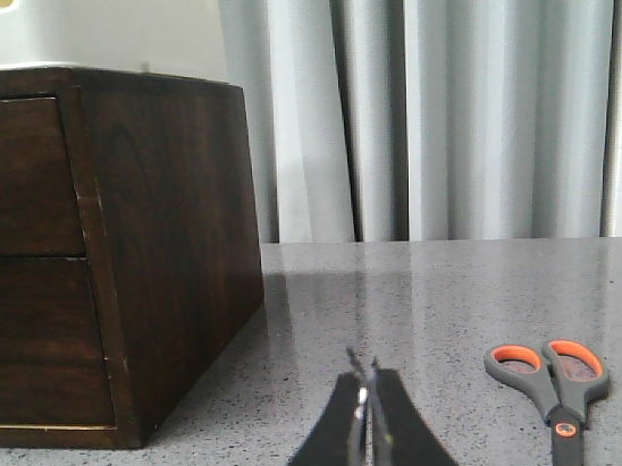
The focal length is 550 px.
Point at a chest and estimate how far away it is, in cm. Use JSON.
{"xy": [171, 250], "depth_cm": 35.3}
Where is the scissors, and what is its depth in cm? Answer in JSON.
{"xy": [560, 398], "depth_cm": 33.8}
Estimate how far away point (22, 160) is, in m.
0.273
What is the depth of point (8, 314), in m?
0.301
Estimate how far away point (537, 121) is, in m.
0.723
